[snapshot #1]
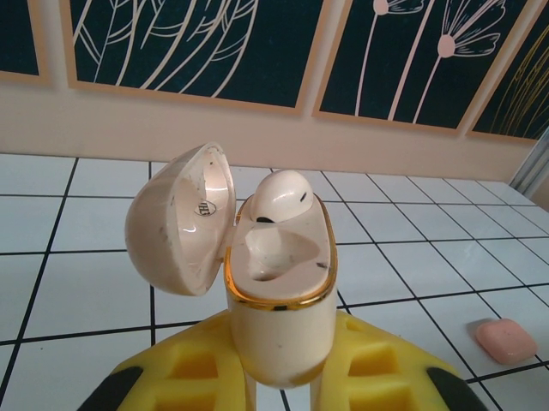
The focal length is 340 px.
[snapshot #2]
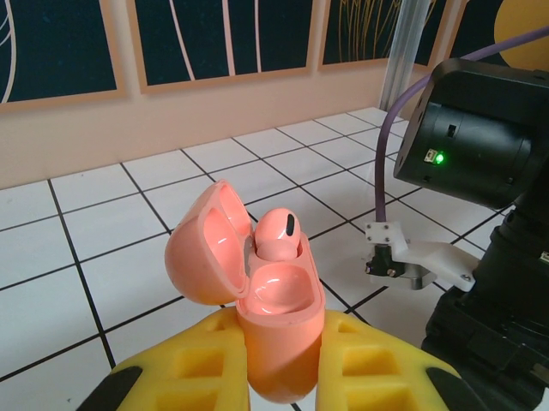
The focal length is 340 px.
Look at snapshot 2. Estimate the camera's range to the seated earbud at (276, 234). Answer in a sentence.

The range from the camera to the seated earbud at (276, 234) is 4.1 inches.

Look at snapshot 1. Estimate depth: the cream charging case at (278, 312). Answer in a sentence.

The camera is separated from the cream charging case at (278, 312) by 2.3 inches.

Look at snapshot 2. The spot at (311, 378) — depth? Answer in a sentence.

From where the picture was taken, the spot at (311, 378) is about 3.1 inches away.

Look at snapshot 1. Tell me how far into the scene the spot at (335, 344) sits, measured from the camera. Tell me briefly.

The spot at (335, 344) is at a depth of 2.8 inches.

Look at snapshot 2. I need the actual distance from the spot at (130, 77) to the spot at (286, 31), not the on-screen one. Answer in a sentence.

The distance of the spot at (130, 77) from the spot at (286, 31) is about 11.0 inches.

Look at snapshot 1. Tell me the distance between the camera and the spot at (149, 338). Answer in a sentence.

Seen from the camera, the spot at (149, 338) lies at a depth of 11.5 inches.

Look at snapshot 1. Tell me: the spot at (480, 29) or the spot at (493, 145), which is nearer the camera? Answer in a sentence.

Weighing the spot at (480, 29) against the spot at (493, 145) for camera distance, the nearer is the spot at (480, 29).

